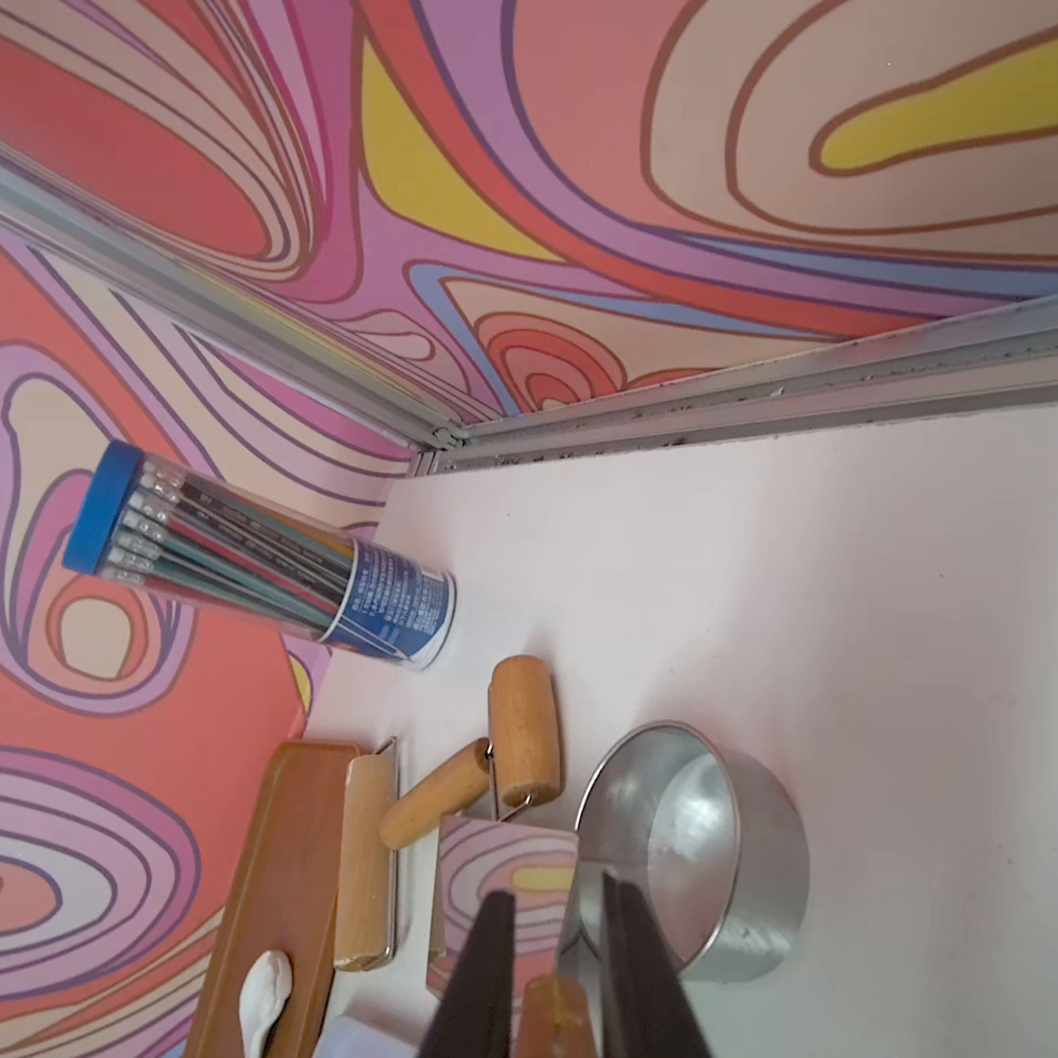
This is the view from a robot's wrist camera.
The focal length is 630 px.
(1) Along its longest axis, how long is the wooden roller, in m? No need to be exact. Just the number.
Solution: 0.07
(2) From this photo, how wide is the wooden roller, in m? No need to be exact. Just the number.
Solution: 0.03
(3) Guess how far the wooden roller is from the lens. (in m) No need to be exact. Just the number.
Solution: 0.29
